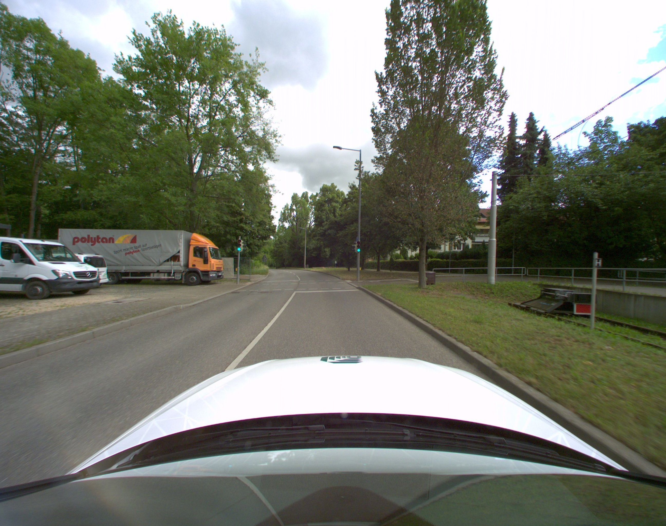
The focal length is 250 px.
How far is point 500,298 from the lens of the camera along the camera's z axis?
12.7m

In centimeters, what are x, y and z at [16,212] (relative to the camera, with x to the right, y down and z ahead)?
(-3330, -501, 2585)

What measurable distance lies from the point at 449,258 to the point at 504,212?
277 inches

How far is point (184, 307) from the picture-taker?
28.6 feet

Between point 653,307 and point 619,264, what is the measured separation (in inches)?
649

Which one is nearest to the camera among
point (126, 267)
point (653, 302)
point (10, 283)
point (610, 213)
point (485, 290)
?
point (653, 302)

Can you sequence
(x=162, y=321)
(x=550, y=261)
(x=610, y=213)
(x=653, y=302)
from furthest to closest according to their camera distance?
(x=550, y=261) → (x=610, y=213) → (x=653, y=302) → (x=162, y=321)

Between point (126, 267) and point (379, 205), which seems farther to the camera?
point (126, 267)

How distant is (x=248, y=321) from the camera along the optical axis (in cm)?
658

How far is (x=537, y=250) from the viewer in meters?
20.3

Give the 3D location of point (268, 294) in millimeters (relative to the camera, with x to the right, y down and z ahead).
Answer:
(-3442, 1615, 12407)

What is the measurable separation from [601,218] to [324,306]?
69.9 ft

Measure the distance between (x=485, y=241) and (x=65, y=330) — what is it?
4873 centimetres

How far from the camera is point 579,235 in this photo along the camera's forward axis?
18.3 m

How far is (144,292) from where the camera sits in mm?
12200

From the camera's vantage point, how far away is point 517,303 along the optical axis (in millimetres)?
11178

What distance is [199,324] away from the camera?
21.0ft

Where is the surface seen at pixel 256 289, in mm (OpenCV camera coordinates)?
(-4770, 1645, 14700)

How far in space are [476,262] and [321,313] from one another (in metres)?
22.6

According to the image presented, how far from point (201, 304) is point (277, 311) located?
12.0 feet

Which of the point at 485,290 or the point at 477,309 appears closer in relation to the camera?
the point at 477,309

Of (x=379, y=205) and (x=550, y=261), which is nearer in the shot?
(x=379, y=205)

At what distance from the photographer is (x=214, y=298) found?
1121 cm
